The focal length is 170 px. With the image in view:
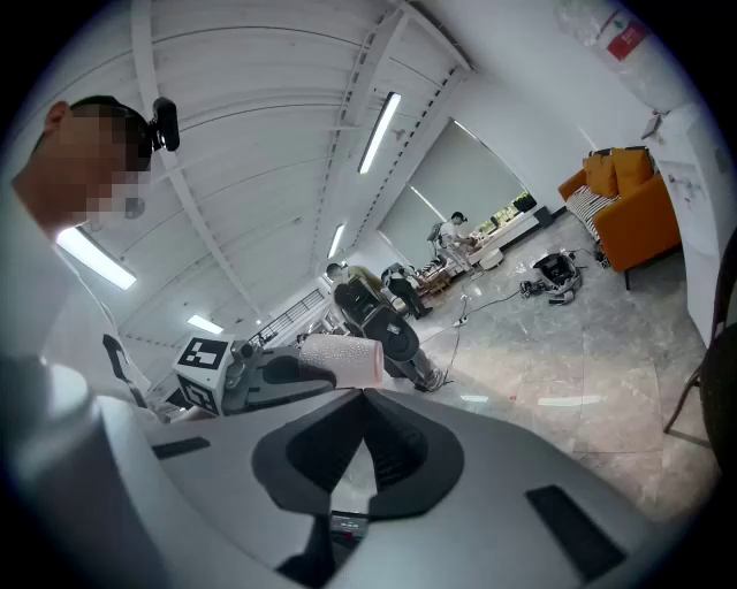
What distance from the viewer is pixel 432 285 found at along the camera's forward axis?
3.874 metres

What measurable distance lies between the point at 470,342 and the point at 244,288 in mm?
3775

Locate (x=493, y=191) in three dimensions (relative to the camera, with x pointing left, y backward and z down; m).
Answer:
(-2.382, -2.436, -2.019)

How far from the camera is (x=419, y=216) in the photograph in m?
3.820

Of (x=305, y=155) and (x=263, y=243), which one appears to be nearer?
(x=305, y=155)

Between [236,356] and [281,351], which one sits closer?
[236,356]

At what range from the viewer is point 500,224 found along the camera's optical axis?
271.3 cm

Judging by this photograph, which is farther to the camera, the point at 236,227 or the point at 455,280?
the point at 455,280

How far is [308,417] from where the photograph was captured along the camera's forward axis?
7.1 centimetres

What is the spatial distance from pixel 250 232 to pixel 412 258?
12.984ft

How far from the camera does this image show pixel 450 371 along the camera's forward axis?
1.537 meters

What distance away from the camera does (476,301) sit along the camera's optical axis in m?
2.253

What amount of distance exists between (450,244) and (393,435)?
3.522 meters

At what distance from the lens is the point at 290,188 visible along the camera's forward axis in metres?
2.051

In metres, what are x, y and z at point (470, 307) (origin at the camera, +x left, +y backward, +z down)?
(-1.534, -2.262, 0.084)

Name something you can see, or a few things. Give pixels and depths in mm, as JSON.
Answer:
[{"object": "cup", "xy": [342, 360], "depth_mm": 202}]

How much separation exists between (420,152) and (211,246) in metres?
3.968

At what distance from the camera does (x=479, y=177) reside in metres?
2.451
